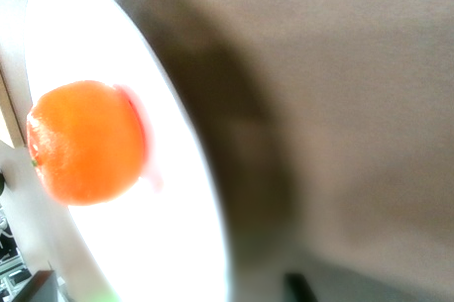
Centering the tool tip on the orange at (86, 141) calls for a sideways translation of 4.4 centimeters to the left.
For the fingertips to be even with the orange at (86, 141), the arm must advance 3.3 centimeters.
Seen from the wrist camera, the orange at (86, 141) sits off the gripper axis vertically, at 5.7 centimeters up.
